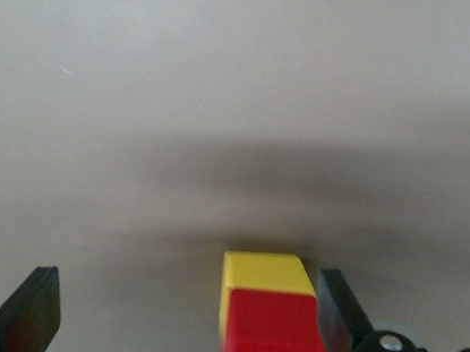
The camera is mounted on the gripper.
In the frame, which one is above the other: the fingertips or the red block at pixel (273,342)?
the fingertips
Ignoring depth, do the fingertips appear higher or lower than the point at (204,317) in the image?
higher
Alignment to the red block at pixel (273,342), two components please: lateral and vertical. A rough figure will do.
right: 4 cm / down: 5 cm
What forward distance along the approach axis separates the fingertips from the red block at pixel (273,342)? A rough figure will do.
about 4 cm
